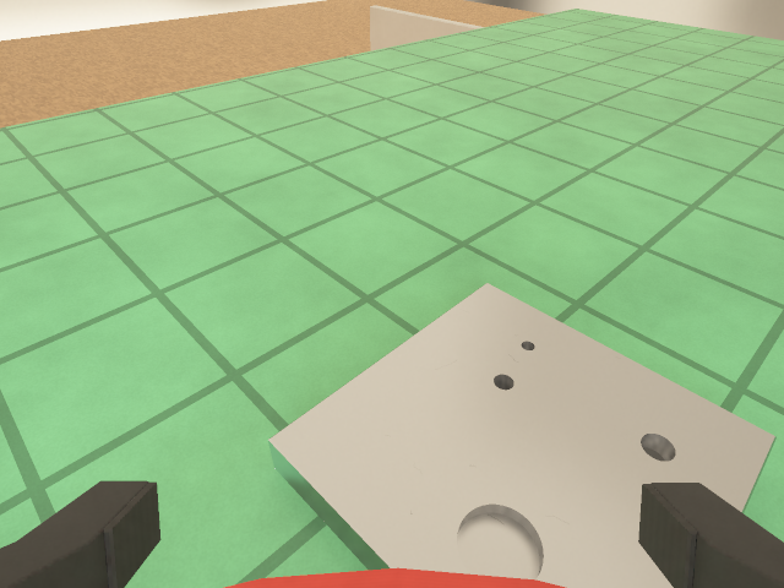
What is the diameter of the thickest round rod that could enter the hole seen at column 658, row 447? 0.9 cm
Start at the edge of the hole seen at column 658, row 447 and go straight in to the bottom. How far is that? 0.7 cm
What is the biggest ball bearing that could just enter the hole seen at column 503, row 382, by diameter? 0.6 cm
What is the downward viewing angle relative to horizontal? 39°
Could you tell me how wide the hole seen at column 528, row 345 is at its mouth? 0.4 cm
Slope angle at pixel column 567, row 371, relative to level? 0°
